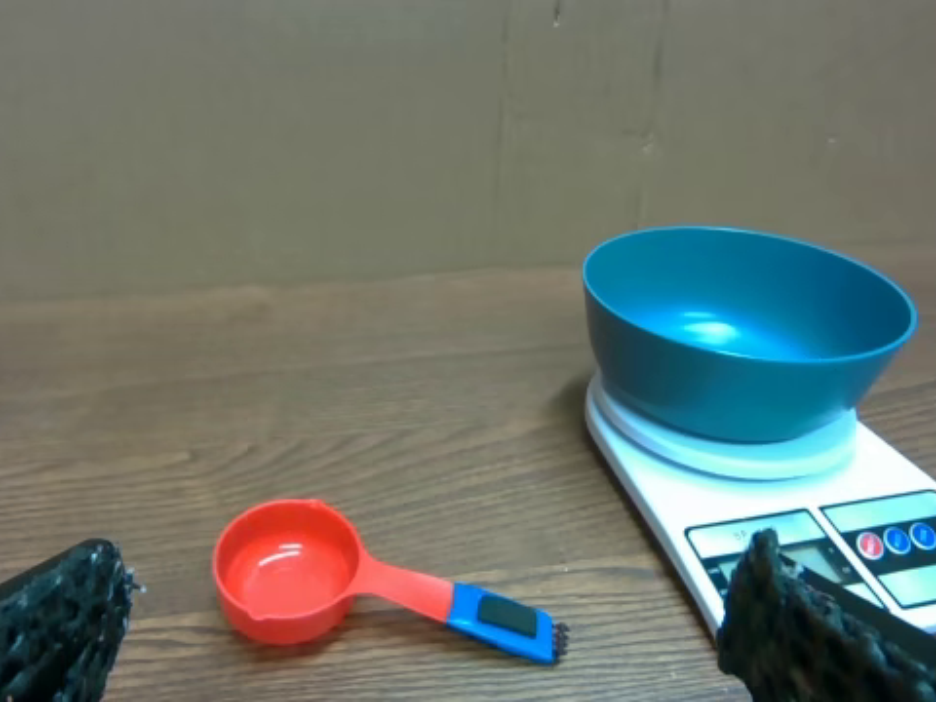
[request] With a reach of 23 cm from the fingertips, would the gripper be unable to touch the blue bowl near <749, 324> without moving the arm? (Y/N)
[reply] Y
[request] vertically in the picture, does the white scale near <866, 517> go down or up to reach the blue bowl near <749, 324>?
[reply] up
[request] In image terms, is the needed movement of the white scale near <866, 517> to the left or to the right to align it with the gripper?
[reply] left
